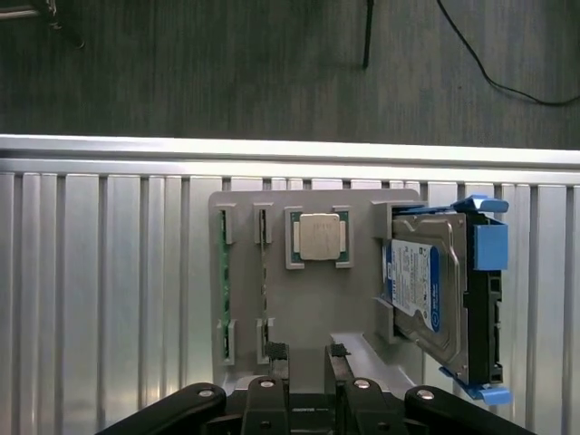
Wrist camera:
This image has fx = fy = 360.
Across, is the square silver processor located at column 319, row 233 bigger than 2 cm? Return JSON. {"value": true}
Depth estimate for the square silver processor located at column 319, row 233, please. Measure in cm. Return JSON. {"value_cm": 34}
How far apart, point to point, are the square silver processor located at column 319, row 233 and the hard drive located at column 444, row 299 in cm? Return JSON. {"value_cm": 13}
